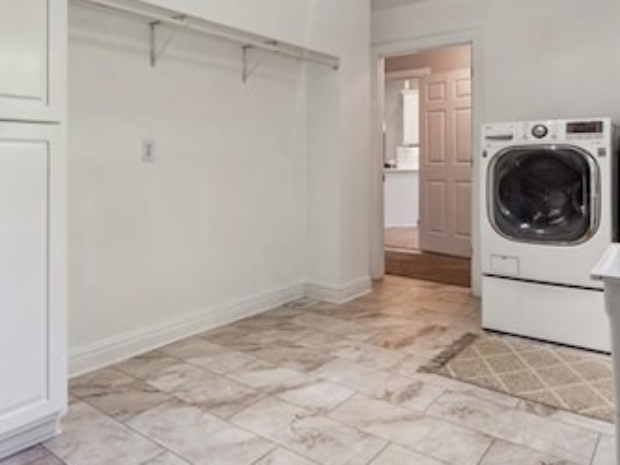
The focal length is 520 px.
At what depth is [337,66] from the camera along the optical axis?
3.90 m

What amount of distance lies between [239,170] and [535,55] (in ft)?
7.78

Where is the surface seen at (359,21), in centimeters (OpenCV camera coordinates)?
(38, -172, 413)

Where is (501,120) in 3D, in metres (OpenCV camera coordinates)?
(1.44, -0.89, 4.16)

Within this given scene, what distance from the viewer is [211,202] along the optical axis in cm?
331

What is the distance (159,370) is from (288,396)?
0.70 meters

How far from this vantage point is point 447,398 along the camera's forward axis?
2558mm

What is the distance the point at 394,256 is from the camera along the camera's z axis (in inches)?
243

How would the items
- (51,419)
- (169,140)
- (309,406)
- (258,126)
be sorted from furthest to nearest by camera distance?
1. (258,126)
2. (169,140)
3. (309,406)
4. (51,419)

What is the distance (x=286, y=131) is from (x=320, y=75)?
525mm

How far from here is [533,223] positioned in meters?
3.40

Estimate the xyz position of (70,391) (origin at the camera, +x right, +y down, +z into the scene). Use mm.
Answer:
(-1146, 746, 2406)

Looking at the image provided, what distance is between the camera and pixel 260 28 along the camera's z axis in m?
3.17

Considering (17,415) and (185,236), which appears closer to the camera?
(17,415)

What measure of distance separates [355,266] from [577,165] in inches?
67.8

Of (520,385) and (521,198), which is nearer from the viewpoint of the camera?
(520,385)

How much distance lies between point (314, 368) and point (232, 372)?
1.42ft

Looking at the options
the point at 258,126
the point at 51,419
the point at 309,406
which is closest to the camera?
the point at 51,419

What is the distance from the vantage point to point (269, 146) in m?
3.77

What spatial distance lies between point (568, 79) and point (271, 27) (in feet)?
7.19

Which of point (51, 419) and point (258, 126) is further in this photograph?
point (258, 126)

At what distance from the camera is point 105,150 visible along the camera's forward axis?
2.59 m

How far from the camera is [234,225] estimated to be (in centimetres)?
350
